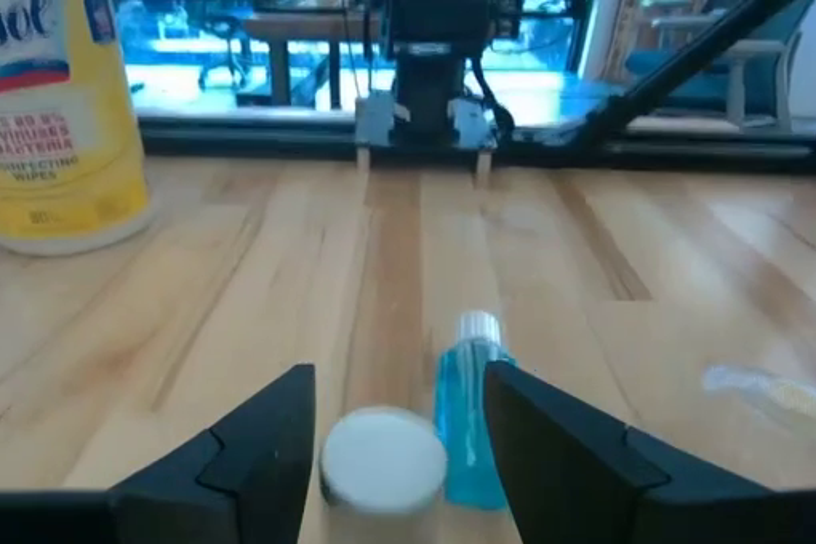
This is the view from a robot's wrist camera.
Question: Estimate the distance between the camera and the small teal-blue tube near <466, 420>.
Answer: Roughly 19.2 centimeters.

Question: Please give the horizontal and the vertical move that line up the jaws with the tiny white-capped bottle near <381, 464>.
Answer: Left by 0.6 centimeters, down by 0.2 centimeters.

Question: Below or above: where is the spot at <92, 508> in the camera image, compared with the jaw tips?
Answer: Below.

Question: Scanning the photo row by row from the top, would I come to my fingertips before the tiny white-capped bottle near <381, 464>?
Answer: Yes.

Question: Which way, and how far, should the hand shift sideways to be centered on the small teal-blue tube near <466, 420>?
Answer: Right by 3.0 centimeters.

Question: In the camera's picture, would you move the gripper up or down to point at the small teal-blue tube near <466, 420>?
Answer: Down.

